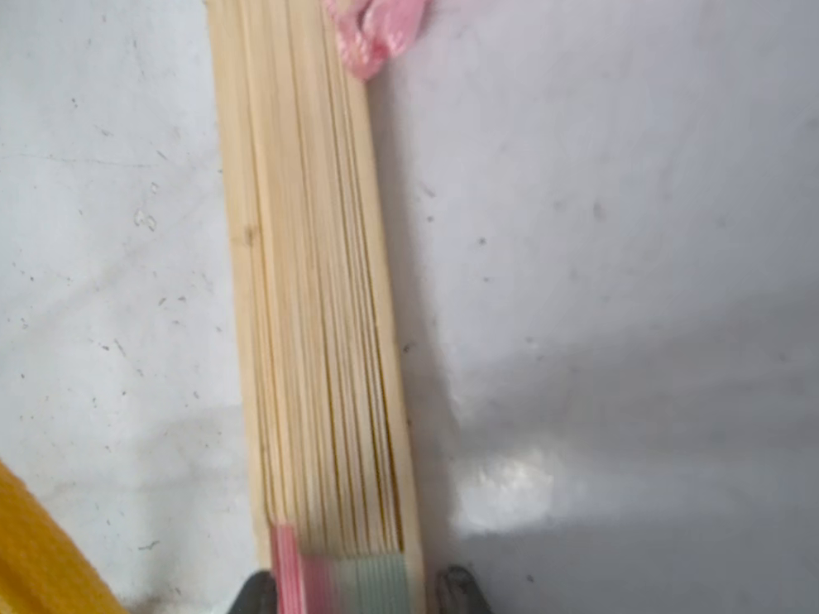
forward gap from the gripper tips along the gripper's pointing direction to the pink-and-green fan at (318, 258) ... 0.8in
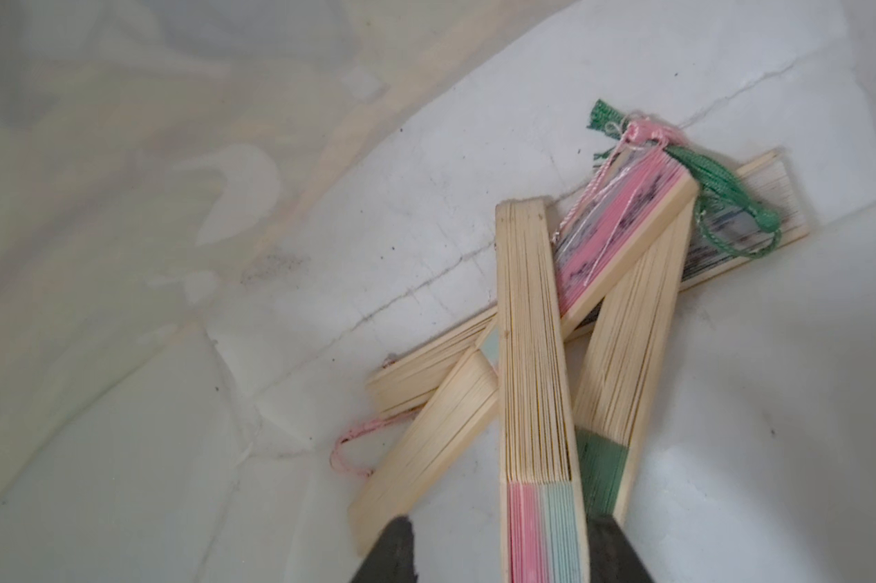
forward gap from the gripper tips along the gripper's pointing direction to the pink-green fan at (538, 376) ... 3.6in
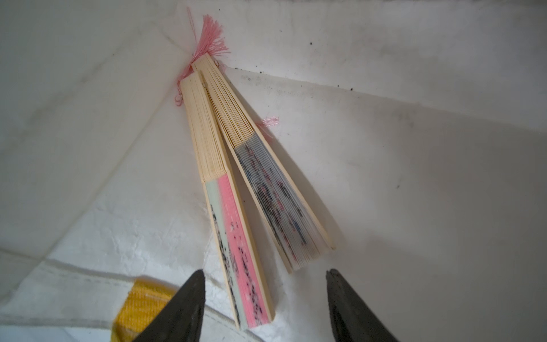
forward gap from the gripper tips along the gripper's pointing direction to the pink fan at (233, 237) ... 2.0in
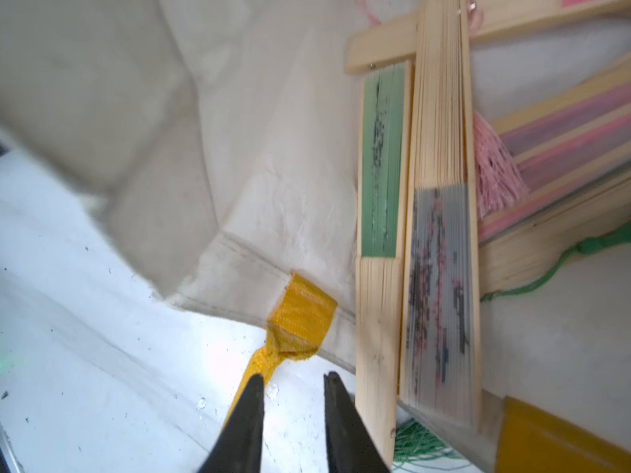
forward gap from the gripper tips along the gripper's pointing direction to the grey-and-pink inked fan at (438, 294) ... 1.2in
